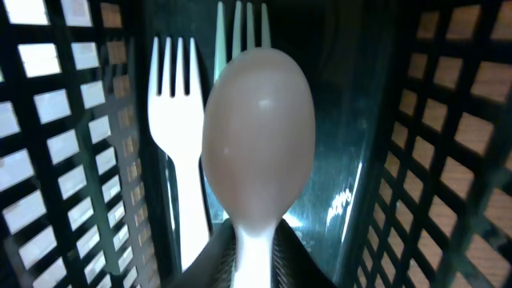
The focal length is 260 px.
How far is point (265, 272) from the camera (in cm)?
10.2
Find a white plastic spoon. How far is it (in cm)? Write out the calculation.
Position in the image: (256, 144)
Edges: (203, 165), (311, 169)
Size in the image = sqrt((311 - 203)**2 + (169 - 165)**2) = 108 px
Real size ~ 3.6 cm
Depth = focal length * real size / size in the image = 260 * 3.6 / 108 = 8.7 cm
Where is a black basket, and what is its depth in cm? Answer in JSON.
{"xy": [448, 120], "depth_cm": 7.0}
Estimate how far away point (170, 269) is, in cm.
15.1
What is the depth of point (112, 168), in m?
0.101
